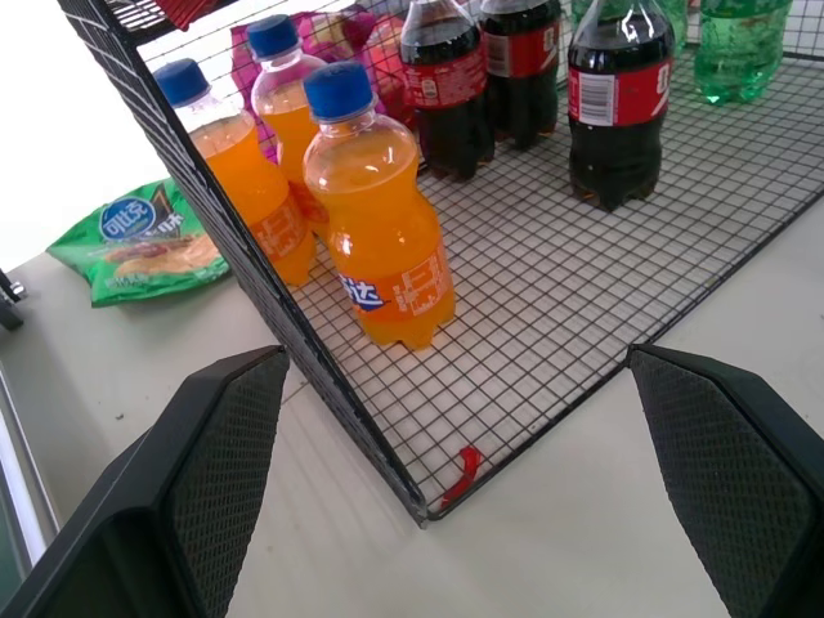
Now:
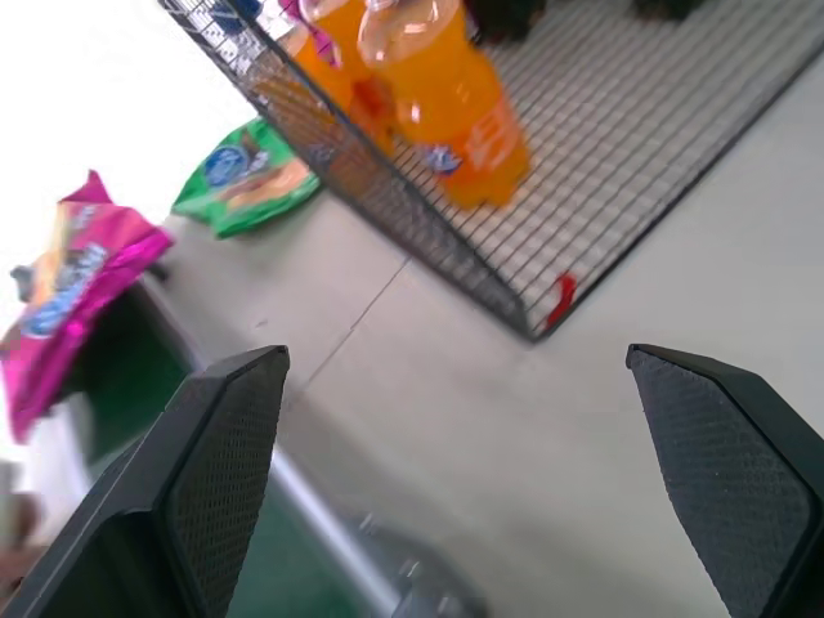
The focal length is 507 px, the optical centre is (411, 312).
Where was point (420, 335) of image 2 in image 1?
[304, 479]
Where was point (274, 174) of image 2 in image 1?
[182, 244]
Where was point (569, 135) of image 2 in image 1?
[499, 290]
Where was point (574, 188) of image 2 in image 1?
[497, 347]
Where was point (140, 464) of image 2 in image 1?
on the gripper
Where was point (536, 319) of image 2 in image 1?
[433, 493]
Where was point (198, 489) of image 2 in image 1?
on the gripper
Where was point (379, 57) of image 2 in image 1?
[321, 183]
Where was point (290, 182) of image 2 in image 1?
[198, 257]
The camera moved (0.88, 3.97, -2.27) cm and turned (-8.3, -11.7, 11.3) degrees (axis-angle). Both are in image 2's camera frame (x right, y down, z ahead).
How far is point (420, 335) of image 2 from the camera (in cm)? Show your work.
Same point in image 1: (304, 479)
Lens distortion: small
With the camera's turn undone = (304, 479) rotated by (8.3, 11.7, -11.3) degrees = (436, 406)
Disparity in y = 406 - 335 = 71 px
Pixels from centre = 406 - 312 = 94 px
Depth = (focal length * move down - pixels from centre * move ahead) / disparity = (507 * 3.97 - 94 * (-2.27)) / 71 = (2012.79 - (-213.38)) / 71 = 2226.17 / 71 = 31.4 cm
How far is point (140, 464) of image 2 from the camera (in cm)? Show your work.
Same point in image 1: it moves with the camera, so can't triangulate
Estimated depth ~ 6.3 cm
